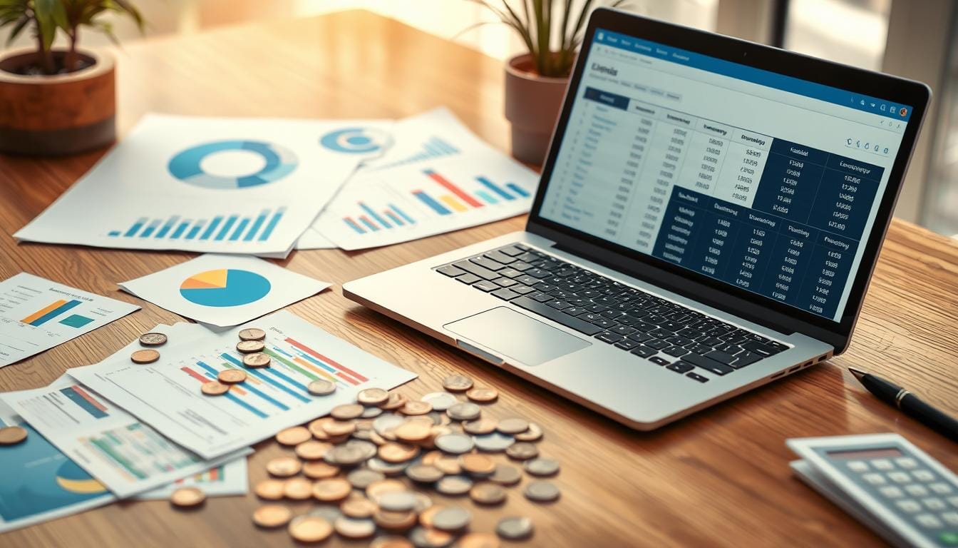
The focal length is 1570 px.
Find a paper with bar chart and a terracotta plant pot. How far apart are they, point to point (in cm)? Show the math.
Paper with bar chart: pixel (210, 183), depth ≈ 139.3 cm
Terracotta plant pot: pixel (532, 108), depth ≈ 144.2 cm
Difference in the image plane ≈ 29.6 cm
Depth difference = 144.2 - 139.3 = 4.9 cm
Straight-line distance = sqrt(difference in the image plane^2 + depth difference^2) = sqrt(29.6^2 + 4.9^2) = 30.0 cm
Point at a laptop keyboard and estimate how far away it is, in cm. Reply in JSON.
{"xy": [613, 313], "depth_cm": 113.8}
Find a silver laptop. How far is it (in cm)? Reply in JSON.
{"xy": [678, 225], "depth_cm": 118.3}
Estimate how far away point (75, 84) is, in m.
1.426
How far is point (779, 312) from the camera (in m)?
1.120
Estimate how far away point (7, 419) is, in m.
1.027
